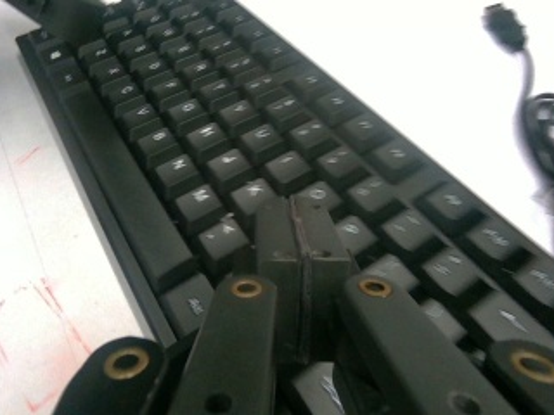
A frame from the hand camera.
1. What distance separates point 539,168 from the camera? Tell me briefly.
Point 539,168 lies at roughly 18.6 centimeters from the camera.
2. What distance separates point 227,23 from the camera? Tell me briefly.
Point 227,23 lies at roughly 21.3 centimeters from the camera.
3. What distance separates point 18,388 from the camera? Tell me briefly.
Point 18,388 lies at roughly 11.8 centimeters from the camera.
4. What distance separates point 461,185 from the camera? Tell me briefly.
Point 461,185 lies at roughly 14.9 centimeters from the camera.
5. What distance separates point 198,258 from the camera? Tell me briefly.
Point 198,258 lies at roughly 13.3 centimeters from the camera.
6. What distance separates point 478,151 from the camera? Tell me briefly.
Point 478,151 lies at roughly 19.2 centimeters from the camera.
